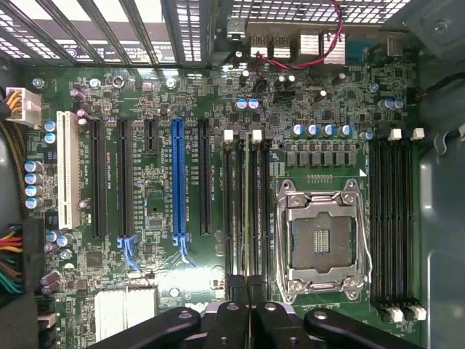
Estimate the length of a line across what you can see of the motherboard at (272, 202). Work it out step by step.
Real size ≈ 31.5 cm
Edge pixels: (29, 207), (417, 200)
Size in the image = √((417 - 29)² + (207 - 200)²) = 388 px
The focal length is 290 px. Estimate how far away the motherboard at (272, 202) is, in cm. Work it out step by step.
Distance = focal length · real size / size in the image = 290 · 31.5 / 388 = 23.5 cm
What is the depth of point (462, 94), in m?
0.21
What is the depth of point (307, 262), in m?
0.24
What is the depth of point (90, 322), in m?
0.22
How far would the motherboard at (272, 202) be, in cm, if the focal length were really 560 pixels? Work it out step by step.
Distance = focal length · real size / size in the image = 560 · 31.5 / 388 = 45.5 cm
